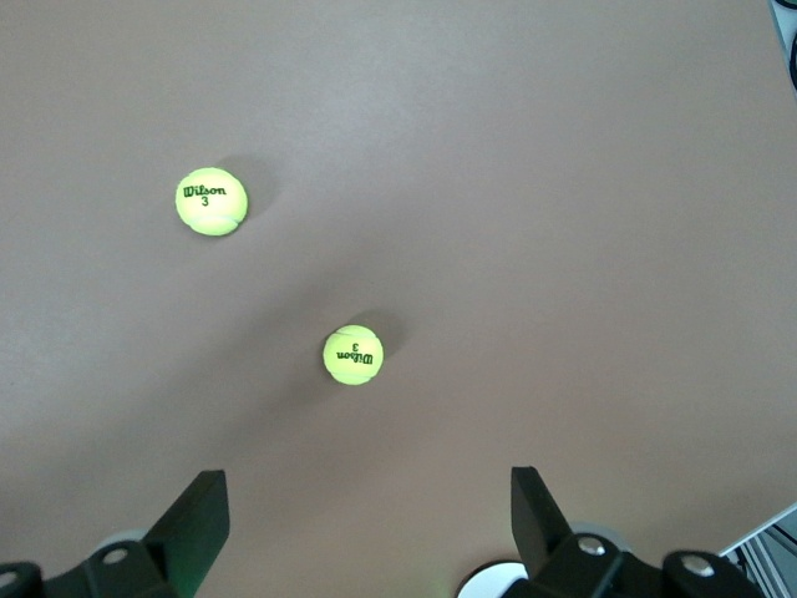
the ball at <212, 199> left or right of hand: Left.
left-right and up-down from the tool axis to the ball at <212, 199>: 6.8in left, 4.8in up.
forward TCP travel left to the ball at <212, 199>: 12.8in.
